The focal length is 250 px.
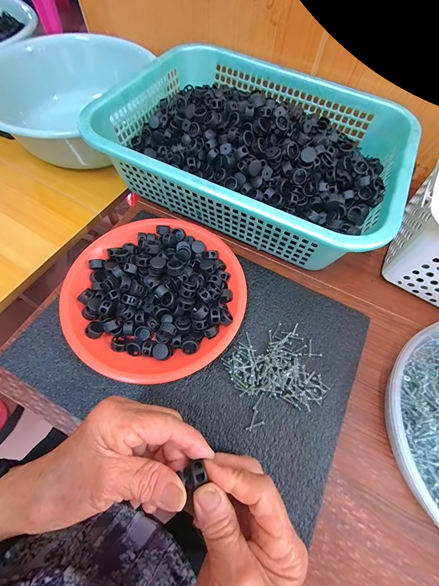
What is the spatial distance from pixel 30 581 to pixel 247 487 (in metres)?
0.20

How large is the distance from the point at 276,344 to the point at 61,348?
0.23 meters

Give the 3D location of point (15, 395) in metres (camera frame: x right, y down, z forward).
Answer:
(-0.206, 0.103, 0.253)

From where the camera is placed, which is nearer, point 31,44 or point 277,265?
point 277,265

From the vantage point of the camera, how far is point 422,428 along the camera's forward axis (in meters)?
0.24

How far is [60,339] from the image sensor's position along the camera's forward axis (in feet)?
0.89

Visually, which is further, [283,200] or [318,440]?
[283,200]

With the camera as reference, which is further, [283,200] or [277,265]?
[277,265]

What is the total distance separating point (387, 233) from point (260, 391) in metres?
0.20

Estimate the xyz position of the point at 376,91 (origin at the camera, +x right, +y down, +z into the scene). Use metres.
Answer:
(0.234, -0.300, 0.374)

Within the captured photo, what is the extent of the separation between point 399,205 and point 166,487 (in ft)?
1.10

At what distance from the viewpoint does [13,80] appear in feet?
1.49

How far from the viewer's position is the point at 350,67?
370 mm

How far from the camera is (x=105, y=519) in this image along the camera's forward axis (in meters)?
0.28

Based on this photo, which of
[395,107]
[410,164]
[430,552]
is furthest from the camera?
[395,107]

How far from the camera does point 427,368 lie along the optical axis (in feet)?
0.92

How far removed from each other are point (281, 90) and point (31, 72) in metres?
0.46

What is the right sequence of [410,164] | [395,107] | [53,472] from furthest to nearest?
[395,107] > [410,164] > [53,472]

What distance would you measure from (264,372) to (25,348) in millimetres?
253

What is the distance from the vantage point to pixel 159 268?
0.871 feet

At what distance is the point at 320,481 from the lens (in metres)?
0.23

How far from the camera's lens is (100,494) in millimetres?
150

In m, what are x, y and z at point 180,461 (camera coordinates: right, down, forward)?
(-0.029, 0.127, 0.188)
